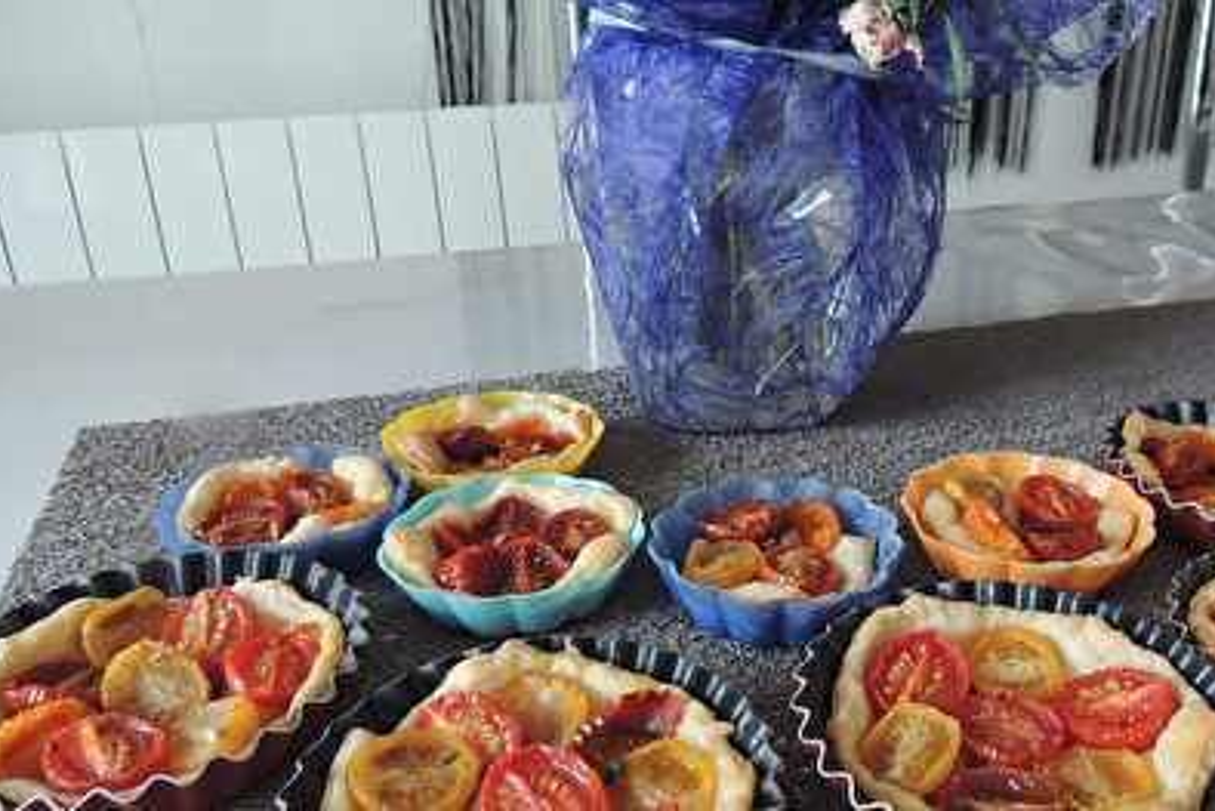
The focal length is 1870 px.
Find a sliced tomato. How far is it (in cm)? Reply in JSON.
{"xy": [1117, 707], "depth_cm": 51.2}
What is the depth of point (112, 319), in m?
0.797
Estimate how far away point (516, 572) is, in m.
0.571
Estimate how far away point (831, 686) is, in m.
0.519
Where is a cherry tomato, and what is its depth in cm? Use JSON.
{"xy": [103, 753], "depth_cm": 49.2}
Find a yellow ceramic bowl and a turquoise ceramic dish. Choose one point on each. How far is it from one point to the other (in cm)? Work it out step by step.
Yellow ceramic bowl: at (1013, 565), depth ≈ 56.7 cm
Turquoise ceramic dish: at (507, 605), depth ≈ 55.3 cm
Gap across the image ≈ 15.2 cm
Depth gap = 56.7 − 55.3 = 1.4 cm
Distance = √(gap across the image² + depth gap²) = √(15.2² + 1.4²) = 15.3 cm
